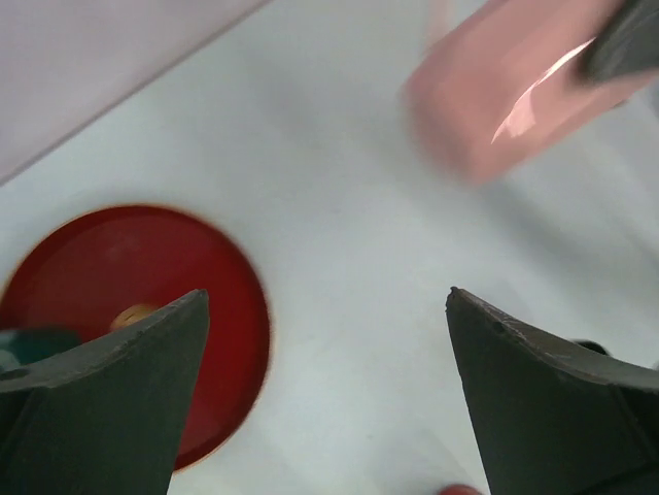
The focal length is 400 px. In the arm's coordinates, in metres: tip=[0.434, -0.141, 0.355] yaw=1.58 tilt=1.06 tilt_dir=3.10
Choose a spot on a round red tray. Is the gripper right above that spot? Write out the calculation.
Round red tray: pixel (119, 258)
Going straight down, the gripper lands at: (311, 314)
Gap right in the image ~ -0.225 m
Gap up in the image ~ 0.067 m
Image right, in the arm's axes = (cos(yaw), sin(yaw)) = (cos(1.58), sin(1.58)) = (-0.009, 1.000)
Image up, in the arm's axes = (-sin(yaw), cos(yaw)) = (-1.000, -0.009)
Move = gap right * image right + gap up * image up = -0.225 * (-0.009, 1.000) + 0.067 * (-1.000, -0.009) = (-0.065, -0.226) m
Goal = tip + move = (0.434, -0.141) + (-0.065, -0.226) = (0.369, -0.367) m
Length of the move = sqrt((-0.065)**2 + (-0.226)**2) = 0.235 m
Lined up (within 0.02 m)? 0.235 >= 0.02, so no
